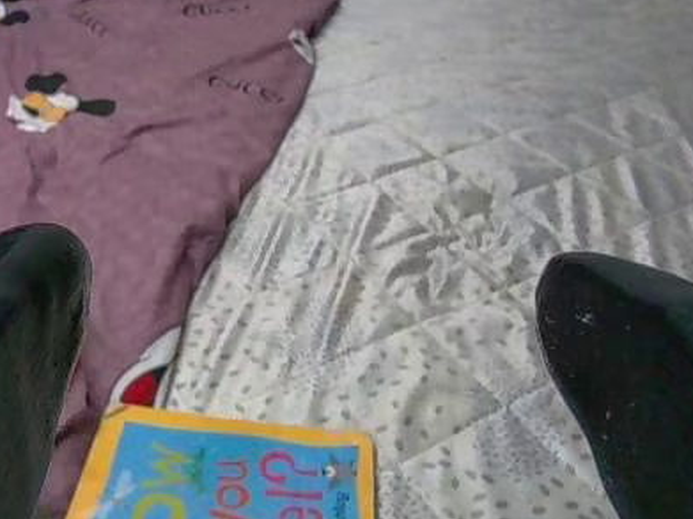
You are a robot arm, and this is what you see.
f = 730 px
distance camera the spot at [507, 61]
The depth is 1006 millimetres.
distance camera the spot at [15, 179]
The depth is 693 millimetres.
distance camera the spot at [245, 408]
The depth is 531 millimetres.
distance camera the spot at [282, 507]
The depth is 464 millimetres.
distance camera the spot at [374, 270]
The depth is 656 millimetres.
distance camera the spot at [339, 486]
The depth is 482 millimetres.
